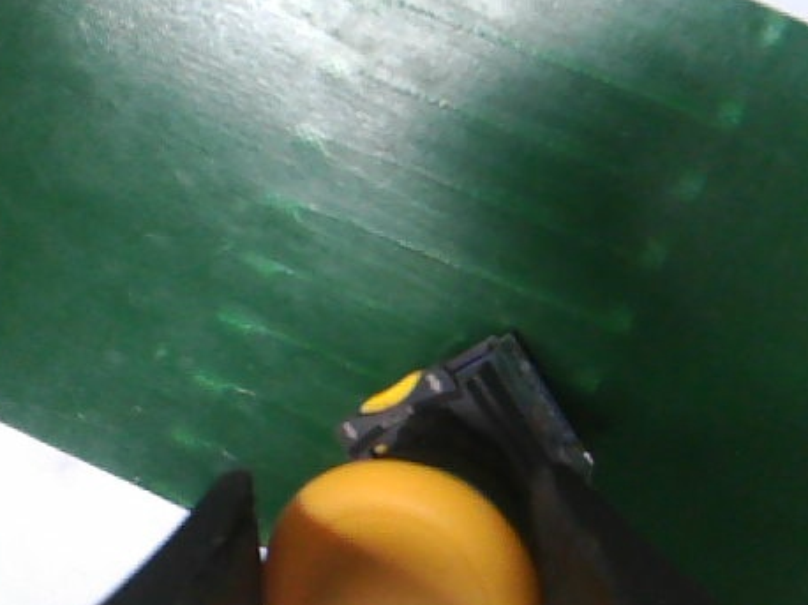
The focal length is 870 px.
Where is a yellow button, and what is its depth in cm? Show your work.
Location: (403, 584)
Endpoints: (265, 598), (537, 598)
Apparent size = 537 - 265 = 272 px
Actual size ≈ 3.3 cm
Distance from the camera = focal length · actual size / apparent size = 870 · 3.3 / 272 = 10.6 cm
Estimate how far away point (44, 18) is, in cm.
18.0
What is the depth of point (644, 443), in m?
0.18
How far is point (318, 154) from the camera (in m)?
0.18
